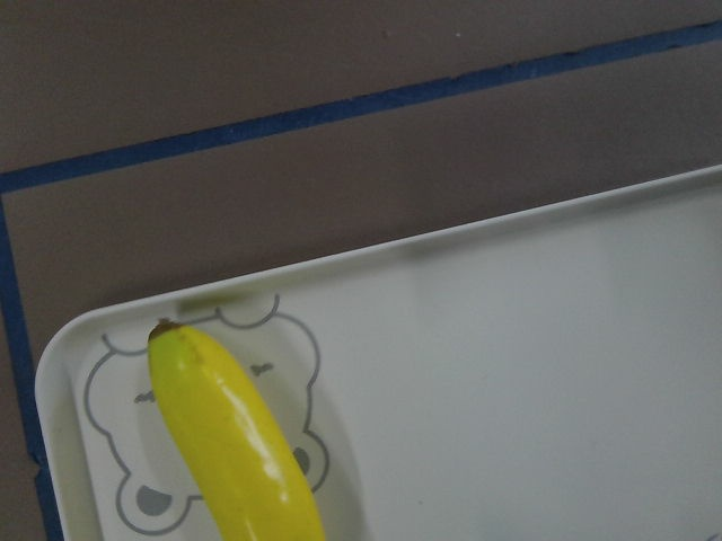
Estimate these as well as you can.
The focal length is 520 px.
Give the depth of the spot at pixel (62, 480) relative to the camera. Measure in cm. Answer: 24.0 cm
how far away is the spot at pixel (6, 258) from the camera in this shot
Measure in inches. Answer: 10.0 in
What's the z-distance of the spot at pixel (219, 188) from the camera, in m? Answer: 0.261 m
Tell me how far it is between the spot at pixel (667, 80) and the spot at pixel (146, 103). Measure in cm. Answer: 26.9 cm
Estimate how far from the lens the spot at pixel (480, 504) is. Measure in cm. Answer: 25.9 cm
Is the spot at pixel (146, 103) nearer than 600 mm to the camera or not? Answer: yes
